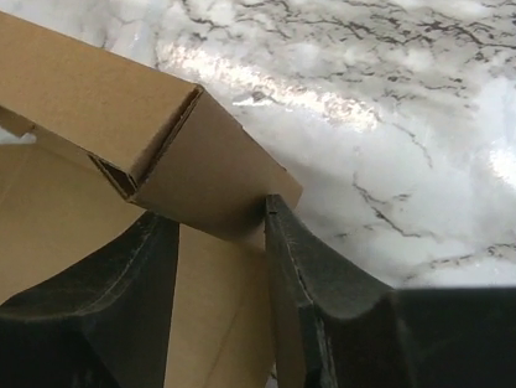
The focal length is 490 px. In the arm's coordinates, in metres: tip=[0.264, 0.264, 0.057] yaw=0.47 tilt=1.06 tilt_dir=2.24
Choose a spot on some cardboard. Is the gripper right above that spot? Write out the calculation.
Cardboard: at (165, 141)
Spot straight below the gripper: (221, 208)
Offset right in the image ~ 0.009 m (measured parallel to the ground, though from here the point appears left of the landing spot)
Offset up in the image ~ 0.012 m
Image right, in the arm's axes = (cos(yaw), sin(yaw)) = (cos(0.47), sin(0.47)) = (0.892, 0.453)
Image up, in the arm's axes = (-sin(yaw), cos(yaw)) = (-0.453, 0.892)
Move = offset right * image right + offset up * image up = 0.009 * (0.892, 0.453) + 0.012 * (-0.453, 0.892) = (0.003, 0.015) m
New position = tip + move = (0.264, 0.264) + (0.003, 0.015) = (0.267, 0.279) m
Distance to move = sqrt(0.003**2 + 0.015**2) = 0.015 m
Lined up (within 0.02 m)? 0.015 < 0.02, so yes
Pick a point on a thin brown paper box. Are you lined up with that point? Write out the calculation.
Thin brown paper box: at (129, 132)
Spot straight below the gripper: (221, 208)
Offset right in the image ~ 0.004 m
Offset up in the image ~ 0.014 m
Image right, in the arm's axes = (cos(yaw), sin(yaw)) = (cos(0.47), sin(0.47)) = (0.892, 0.453)
Image up, in the arm's axes = (-sin(yaw), cos(yaw)) = (-0.453, 0.892)
Move = offset right * image right + offset up * image up = 0.004 * (0.892, 0.453) + 0.014 * (-0.453, 0.892) = (-0.003, 0.014) m
New position = tip + move = (0.264, 0.264) + (-0.003, 0.014) = (0.261, 0.278) m
Distance to move = sqrt((-0.003)**2 + 0.014**2) = 0.014 m
Lined up (within 0.02 m)? 0.014 < 0.02, so yes
